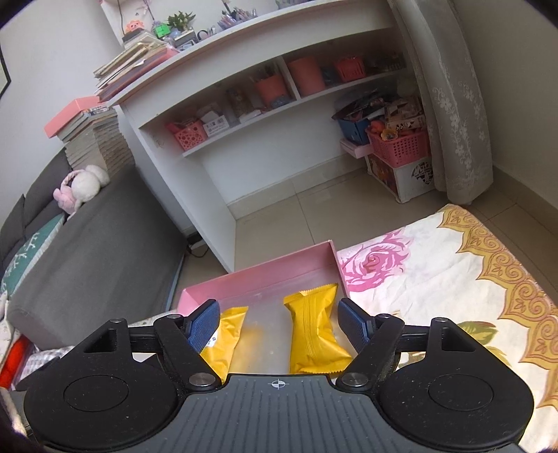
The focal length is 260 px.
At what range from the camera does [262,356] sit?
30.6 cm

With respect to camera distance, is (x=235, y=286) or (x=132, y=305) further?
(x=132, y=305)

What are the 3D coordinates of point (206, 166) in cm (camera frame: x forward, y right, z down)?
(111.8, -32.9, -34.0)

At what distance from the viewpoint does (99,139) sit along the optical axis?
74.1 centimetres

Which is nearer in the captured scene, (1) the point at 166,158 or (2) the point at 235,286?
(2) the point at 235,286

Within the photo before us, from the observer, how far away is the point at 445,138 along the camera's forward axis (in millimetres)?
588

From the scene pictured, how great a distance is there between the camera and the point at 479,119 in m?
0.55

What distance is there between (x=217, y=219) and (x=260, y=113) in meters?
0.45

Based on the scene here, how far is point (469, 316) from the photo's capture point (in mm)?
227

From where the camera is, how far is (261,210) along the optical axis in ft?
4.16

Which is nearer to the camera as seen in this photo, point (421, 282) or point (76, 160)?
point (421, 282)

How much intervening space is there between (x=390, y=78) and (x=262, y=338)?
1036 mm

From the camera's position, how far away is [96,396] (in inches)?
1.63

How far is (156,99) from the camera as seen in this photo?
1.894 ft

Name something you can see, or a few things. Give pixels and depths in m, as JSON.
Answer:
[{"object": "floral cloth", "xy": [436, 279], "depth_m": 0.285}]

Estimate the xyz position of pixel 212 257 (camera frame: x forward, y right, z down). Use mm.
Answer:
(1123, -293, 71)

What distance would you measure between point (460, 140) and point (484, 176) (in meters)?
0.19

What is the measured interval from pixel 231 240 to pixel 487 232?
3.154ft
